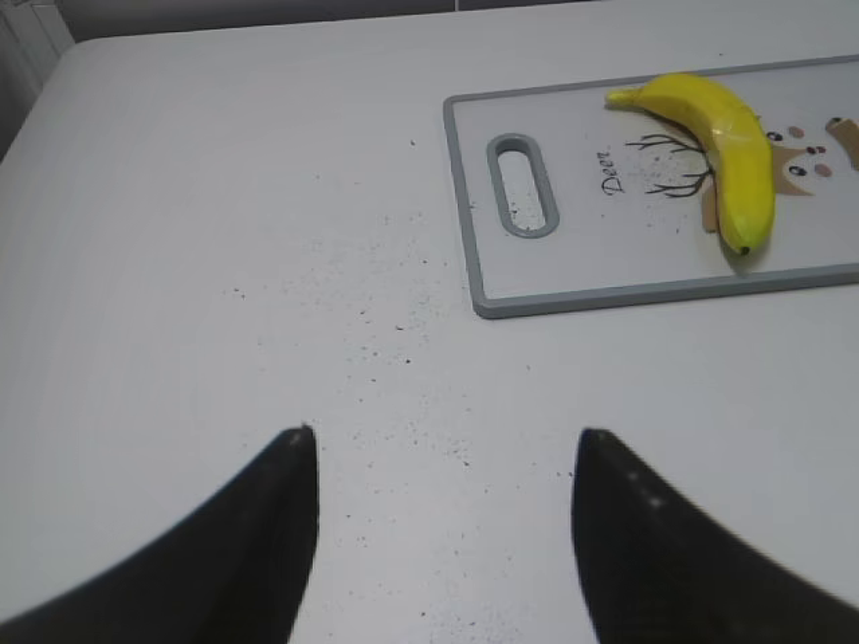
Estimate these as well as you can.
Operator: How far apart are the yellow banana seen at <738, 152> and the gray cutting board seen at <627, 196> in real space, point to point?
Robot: 2.9in.
